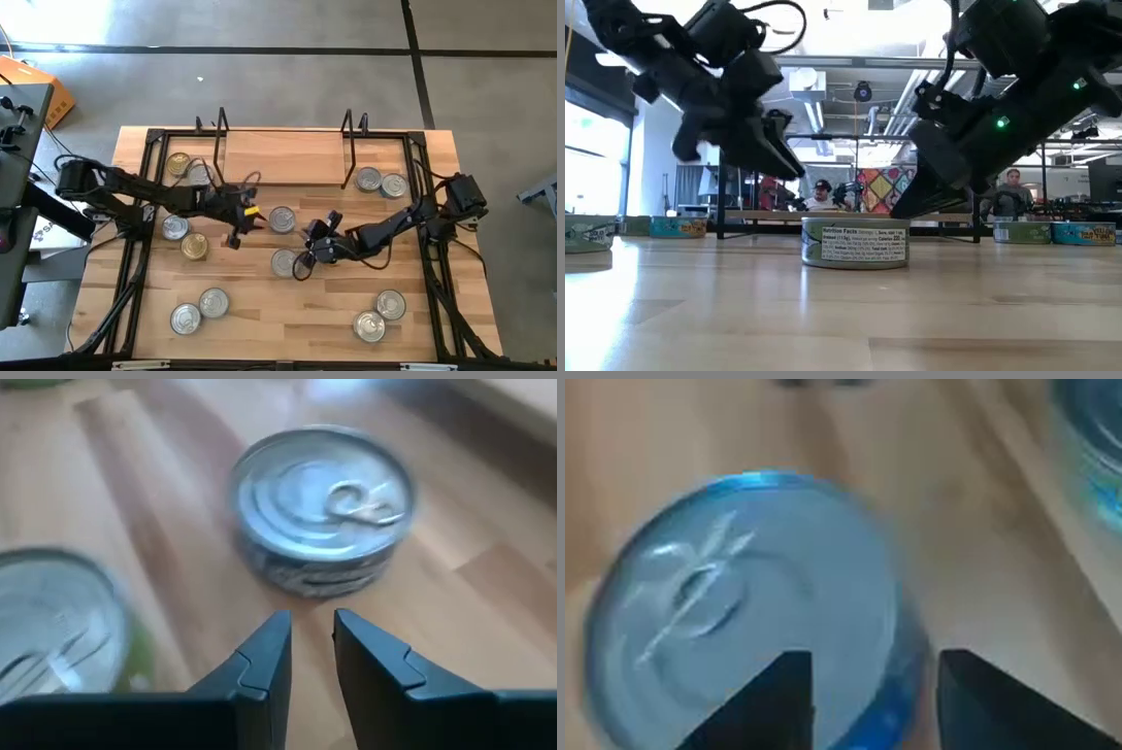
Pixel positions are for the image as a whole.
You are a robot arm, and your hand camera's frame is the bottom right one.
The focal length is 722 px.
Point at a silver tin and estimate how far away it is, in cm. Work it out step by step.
Pixel: (748, 635)
Opposite edges: (597, 593), (918, 662)
Apparent size = √((918 - 597)² + (662 - 593)²) = 328 px
Real size ≈ 8.7 cm
Depth = focal length · real size / apparent size = 722 · 8.7 / 328 = 19.2 cm
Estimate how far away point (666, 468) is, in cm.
25.5
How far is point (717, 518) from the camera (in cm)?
19.3
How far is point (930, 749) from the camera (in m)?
0.18
